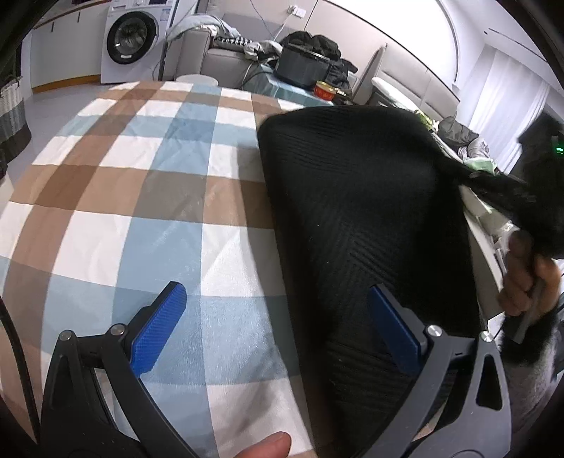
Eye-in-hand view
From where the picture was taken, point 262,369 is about 0.138 m away.
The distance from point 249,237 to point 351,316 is 0.120 m.
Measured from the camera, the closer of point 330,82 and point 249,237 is point 249,237.
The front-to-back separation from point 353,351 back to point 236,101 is 0.297 m.
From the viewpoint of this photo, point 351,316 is 0.147 m away.
